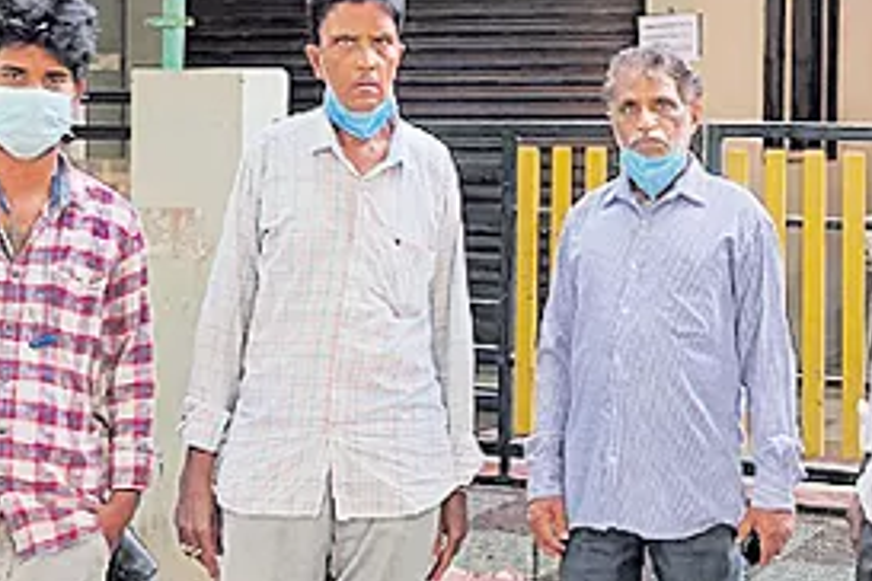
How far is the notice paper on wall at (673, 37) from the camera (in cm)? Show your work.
Edges: (637, 37), (701, 37)
Physical span ≈ 26.9 cm
Apparent span = 701 - 637 = 64 px
Focal length ≈ 1900 px
Depth = focal length · physical span / apparent span = 1900 · 26.9 / 64 = 798.6 cm
